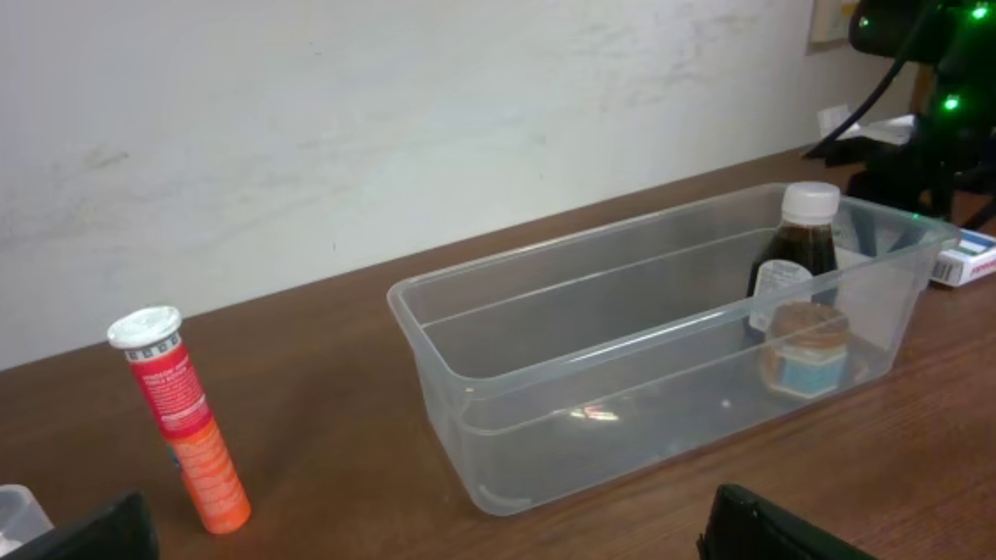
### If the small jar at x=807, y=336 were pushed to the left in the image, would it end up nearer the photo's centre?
yes

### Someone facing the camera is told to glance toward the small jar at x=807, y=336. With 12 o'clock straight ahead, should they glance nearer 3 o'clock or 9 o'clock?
9 o'clock

